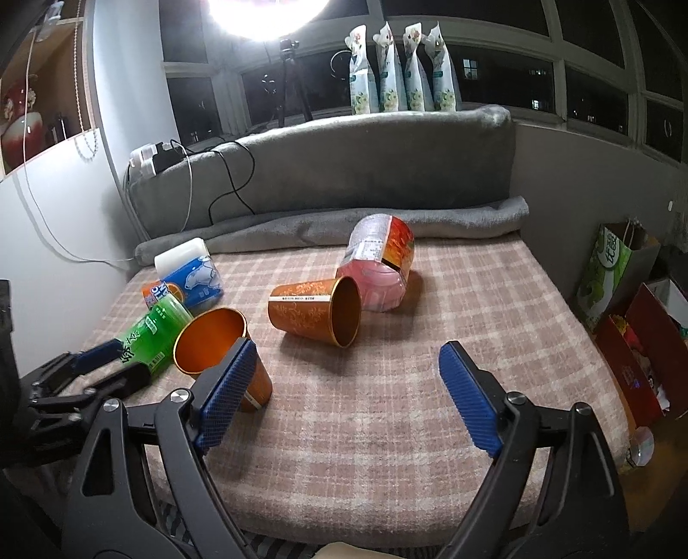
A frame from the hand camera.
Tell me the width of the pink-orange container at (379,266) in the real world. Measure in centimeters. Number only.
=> 7.3
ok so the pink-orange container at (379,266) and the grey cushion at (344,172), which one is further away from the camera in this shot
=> grey cushion
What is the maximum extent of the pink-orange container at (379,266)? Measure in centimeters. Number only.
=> 11.1
